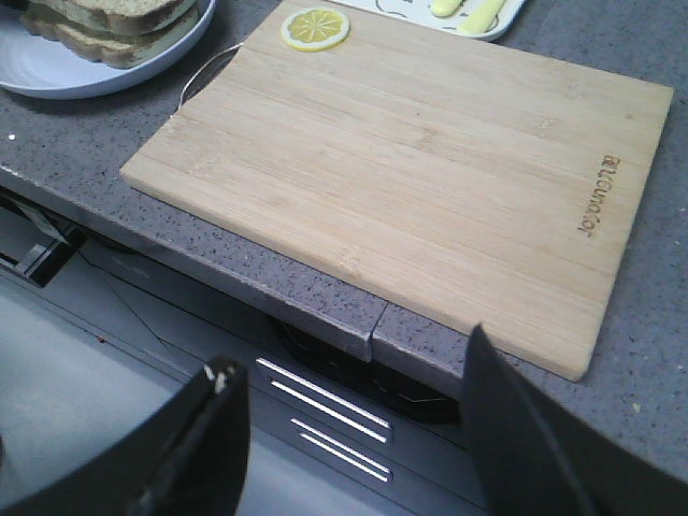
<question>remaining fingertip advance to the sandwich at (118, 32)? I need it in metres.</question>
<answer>About 0.373 meters</answer>
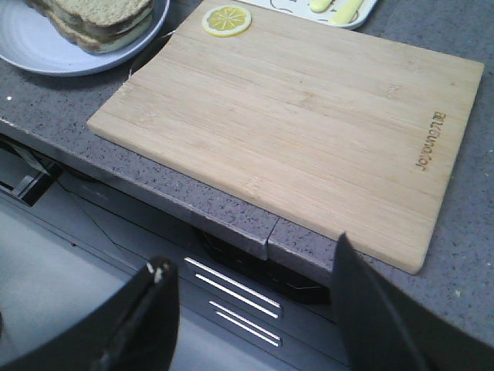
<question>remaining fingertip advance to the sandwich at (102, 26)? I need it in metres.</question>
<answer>About 0.361 meters</answer>
